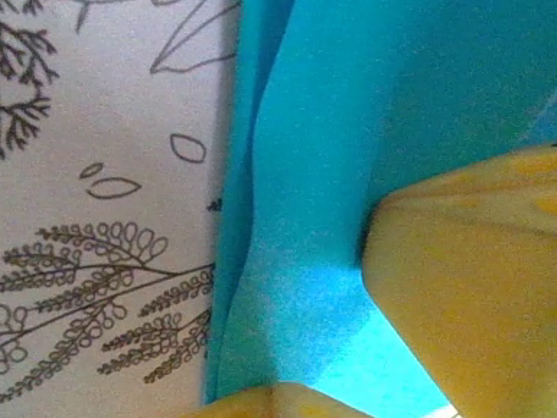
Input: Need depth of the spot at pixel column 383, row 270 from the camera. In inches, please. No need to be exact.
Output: 3 in
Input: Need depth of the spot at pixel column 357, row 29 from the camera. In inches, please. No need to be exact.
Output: 3 in
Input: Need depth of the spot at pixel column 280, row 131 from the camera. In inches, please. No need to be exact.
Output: 3 in
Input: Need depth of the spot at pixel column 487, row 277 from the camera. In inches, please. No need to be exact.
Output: 3 in
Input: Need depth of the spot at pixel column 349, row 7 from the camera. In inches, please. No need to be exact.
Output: 3 in
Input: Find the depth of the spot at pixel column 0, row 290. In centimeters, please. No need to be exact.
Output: 6 cm
